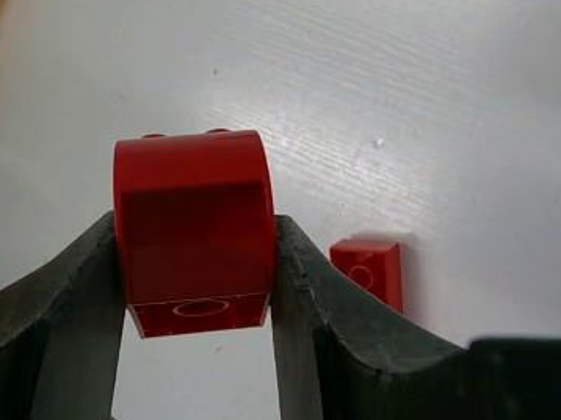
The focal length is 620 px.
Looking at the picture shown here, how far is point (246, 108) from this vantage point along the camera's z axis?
1.182 ft

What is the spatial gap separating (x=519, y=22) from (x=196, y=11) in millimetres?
181

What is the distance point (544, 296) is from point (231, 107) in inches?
7.62

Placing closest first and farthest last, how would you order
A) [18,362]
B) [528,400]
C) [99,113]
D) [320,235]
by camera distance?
[528,400] → [18,362] → [320,235] → [99,113]

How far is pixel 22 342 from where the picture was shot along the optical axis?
0.07 metres

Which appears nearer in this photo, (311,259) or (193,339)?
(311,259)

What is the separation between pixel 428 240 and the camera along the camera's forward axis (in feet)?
1.07

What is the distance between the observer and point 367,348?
73 mm

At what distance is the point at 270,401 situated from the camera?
0.40 metres

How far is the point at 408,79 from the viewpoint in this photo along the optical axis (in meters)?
0.31

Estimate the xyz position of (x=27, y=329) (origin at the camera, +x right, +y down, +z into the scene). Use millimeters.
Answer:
(-33, 15, 78)

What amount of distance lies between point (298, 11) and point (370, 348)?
0.940 feet

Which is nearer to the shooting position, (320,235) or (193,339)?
(320,235)

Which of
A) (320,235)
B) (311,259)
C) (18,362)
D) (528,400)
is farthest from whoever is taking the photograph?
(320,235)

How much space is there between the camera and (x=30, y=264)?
1.602 ft

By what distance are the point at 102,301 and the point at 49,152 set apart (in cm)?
37.3

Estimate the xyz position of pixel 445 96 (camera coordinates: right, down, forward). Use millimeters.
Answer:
(80, -56, 306)

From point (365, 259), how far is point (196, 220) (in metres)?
0.21

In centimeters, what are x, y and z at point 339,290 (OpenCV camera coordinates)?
(0.9, 1.2, 9.8)

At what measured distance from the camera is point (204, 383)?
1.387 ft

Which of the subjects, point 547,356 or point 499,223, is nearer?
point 547,356

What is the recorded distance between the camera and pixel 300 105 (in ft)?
1.13

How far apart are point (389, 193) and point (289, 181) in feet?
0.19
